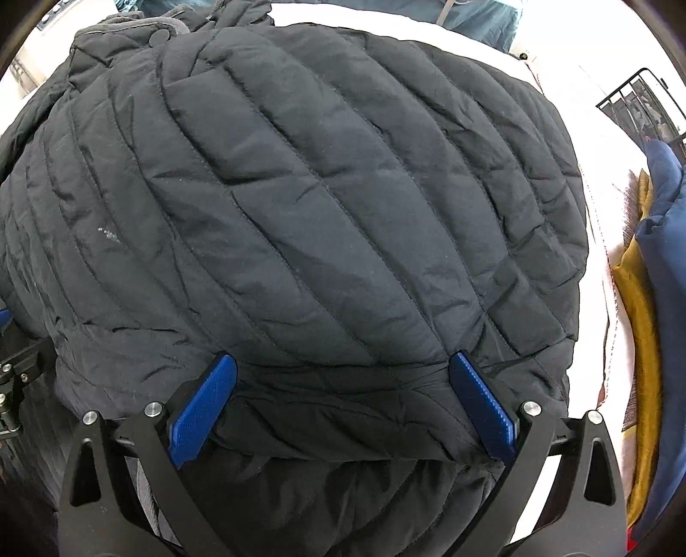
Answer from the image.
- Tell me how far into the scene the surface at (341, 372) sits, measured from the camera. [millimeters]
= 124
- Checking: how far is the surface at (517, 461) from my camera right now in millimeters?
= 44
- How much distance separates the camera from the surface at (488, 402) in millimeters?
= 75
